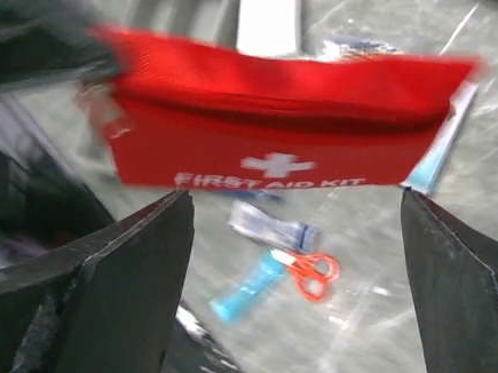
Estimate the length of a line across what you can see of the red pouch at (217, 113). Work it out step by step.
Physical span ~ 16.0 cm
Opposite edges: (89, 103), (435, 132)
Span in pixels = sqrt((435 - 89)**2 + (132 - 103)**2) = 347 px
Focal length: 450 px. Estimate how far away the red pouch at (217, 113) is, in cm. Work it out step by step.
Depth = focal length * physical span / span in pixels = 450 * 16.0 / 347 = 20.7 cm
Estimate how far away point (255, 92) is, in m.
0.188
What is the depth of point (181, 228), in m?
0.134
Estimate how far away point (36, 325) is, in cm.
6.6
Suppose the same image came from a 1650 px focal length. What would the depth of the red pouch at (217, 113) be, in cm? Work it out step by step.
Depth = focal length * physical span / span in pixels = 1650 * 16.0 / 347 = 76.1 cm
